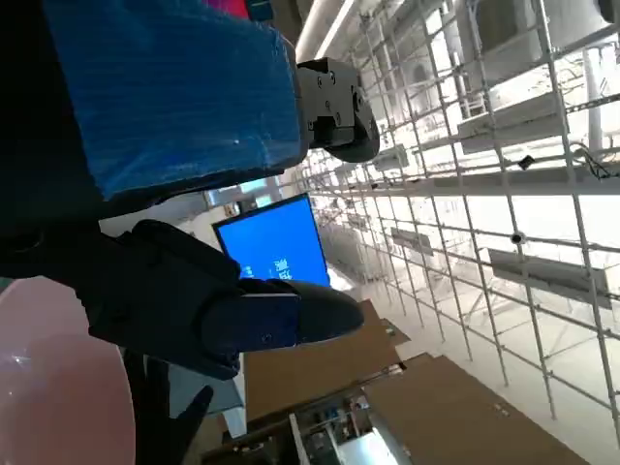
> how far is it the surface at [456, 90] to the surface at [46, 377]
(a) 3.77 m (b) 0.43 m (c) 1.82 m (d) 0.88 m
a
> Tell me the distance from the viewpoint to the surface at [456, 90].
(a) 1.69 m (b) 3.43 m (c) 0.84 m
b
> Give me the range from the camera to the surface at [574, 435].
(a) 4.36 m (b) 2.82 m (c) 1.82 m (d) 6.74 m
b
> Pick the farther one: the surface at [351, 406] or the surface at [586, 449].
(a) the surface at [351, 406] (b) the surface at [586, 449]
a
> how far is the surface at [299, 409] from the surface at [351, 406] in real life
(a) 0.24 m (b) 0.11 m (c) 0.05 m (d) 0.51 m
d
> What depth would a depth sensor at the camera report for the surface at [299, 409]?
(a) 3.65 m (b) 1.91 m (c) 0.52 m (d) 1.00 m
a
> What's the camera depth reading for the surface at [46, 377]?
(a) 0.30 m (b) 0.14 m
a
